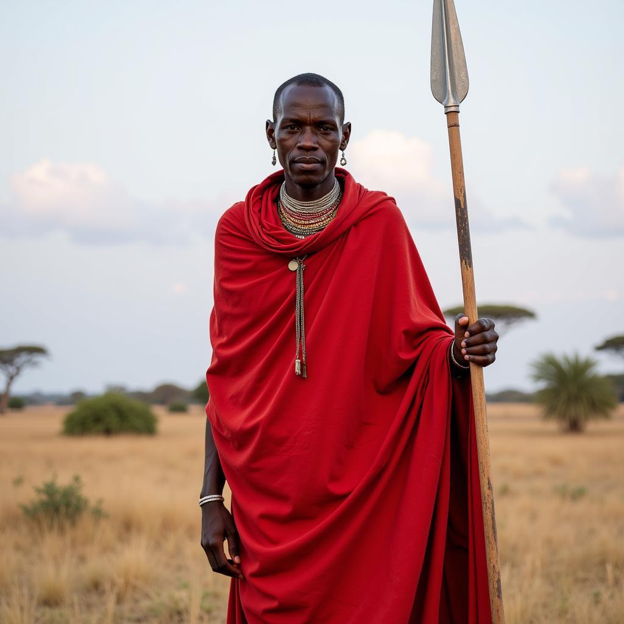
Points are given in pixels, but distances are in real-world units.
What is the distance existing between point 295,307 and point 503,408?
49.2 m

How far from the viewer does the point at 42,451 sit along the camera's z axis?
16.2 metres

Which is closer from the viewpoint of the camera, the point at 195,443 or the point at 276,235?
the point at 276,235

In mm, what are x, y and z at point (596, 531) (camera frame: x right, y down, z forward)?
(2987, 2302, 7684)

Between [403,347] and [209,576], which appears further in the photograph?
[209,576]

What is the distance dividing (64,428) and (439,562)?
73.2 ft

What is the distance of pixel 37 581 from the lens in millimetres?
5688

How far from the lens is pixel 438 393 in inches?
111

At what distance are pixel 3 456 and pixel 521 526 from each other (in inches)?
450

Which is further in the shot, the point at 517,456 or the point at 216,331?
the point at 517,456

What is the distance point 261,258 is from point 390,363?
0.73 m

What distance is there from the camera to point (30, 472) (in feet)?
40.1

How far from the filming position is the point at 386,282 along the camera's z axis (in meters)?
3.02

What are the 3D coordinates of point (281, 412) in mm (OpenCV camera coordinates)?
(-124, 405, 2939)

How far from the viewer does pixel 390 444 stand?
2.85m

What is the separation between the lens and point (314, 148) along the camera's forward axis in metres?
3.06

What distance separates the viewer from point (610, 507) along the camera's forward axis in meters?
8.87

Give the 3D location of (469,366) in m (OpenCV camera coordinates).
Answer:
(0.59, 0.20, 2.74)

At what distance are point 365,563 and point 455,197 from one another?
1.46 metres

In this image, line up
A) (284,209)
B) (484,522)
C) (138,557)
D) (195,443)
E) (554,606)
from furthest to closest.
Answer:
(195,443) > (138,557) > (554,606) > (284,209) > (484,522)

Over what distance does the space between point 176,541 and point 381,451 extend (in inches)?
206

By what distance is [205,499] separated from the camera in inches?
129

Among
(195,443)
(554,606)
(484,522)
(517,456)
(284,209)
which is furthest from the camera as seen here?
(195,443)
